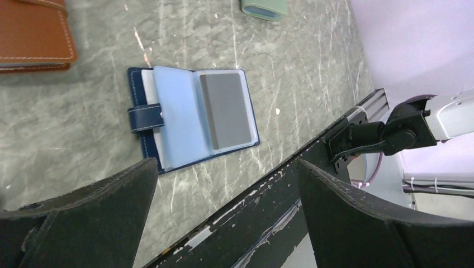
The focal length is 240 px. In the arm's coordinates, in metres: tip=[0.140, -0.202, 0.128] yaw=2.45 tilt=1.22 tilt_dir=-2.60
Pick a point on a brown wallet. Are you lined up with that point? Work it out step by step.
Brown wallet: pixel (37, 44)
Spot straight below the gripper: (150, 170)
Offset right in the image ≈ -0.100 m
Offset up in the image ≈ 0.081 m
Image right, in the arm's axes = (cos(yaw), sin(yaw)) = (cos(2.45), sin(2.45)) = (-0.770, 0.638)
Image up, in the arm's axes = (-sin(yaw), cos(yaw)) = (-0.638, -0.770)
Move = offset right · image right + offset up · image up = -0.100 · (-0.770, 0.638) + 0.081 · (-0.638, -0.770) = (0.025, -0.126) m
Goal = tip + move = (0.140, -0.202) + (0.025, -0.126) = (0.165, -0.328) m
Length of the move = √(0.025² + (-0.126)²) = 0.128 m
Lined up (within 0.02 m)? 0.128 ≥ 0.02, so no
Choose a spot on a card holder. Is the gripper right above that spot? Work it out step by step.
Card holder: pixel (183, 99)
Spot straight below the gripper: (150, 170)
Offset right in the image ≈ 0.016 m
Offset up in the image ≈ 0.069 m
Image right, in the arm's axes = (cos(yaw), sin(yaw)) = (cos(2.45), sin(2.45)) = (-0.770, 0.638)
Image up, in the arm's axes = (-sin(yaw), cos(yaw)) = (-0.638, -0.770)
Move = offset right · image right + offset up · image up = 0.016 · (-0.770, 0.638) + 0.069 · (-0.638, -0.770) = (-0.056, -0.043) m
Goal = tip + move = (0.140, -0.202) + (-0.056, -0.043) = (0.084, -0.245) m
Length of the move = √((-0.056)² + (-0.043)²) = 0.071 m
Lined up (within 0.02 m)? 0.071 ≥ 0.02, so no
